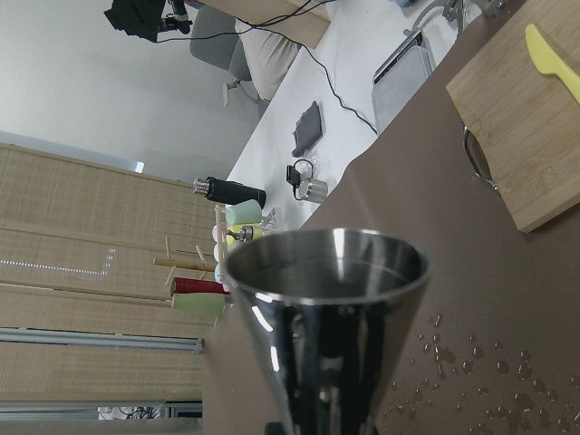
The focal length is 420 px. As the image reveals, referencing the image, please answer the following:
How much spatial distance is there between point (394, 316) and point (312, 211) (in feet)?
3.051

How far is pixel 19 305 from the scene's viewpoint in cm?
163.3

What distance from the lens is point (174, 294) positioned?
1230mm

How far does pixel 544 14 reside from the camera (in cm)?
46.8

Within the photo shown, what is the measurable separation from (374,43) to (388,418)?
30.85 inches

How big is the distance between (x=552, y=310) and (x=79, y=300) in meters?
1.739

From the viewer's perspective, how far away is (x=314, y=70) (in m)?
1.217

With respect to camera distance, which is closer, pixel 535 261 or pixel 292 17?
pixel 535 261

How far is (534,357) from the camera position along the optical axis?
42.9cm

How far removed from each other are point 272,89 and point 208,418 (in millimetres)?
1078

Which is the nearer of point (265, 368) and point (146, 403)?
point (265, 368)

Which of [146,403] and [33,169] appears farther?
[33,169]

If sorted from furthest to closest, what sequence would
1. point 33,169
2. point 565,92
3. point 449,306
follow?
point 33,169 > point 449,306 > point 565,92

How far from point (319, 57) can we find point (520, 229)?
911 millimetres

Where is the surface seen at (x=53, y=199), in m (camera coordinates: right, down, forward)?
(-1.117, -0.095, 1.980)

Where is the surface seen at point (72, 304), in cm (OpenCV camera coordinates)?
(-88.4, 34.5, 171.0)

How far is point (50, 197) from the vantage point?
197.7 cm

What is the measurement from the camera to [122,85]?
8.698ft

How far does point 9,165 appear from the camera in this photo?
193.2 centimetres

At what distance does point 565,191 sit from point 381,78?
1.744ft

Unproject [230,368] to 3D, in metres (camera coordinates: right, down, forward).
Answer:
(-0.156, 0.388, 1.101)

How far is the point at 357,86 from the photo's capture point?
1.003 meters

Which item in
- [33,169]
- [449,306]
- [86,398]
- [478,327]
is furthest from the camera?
[33,169]
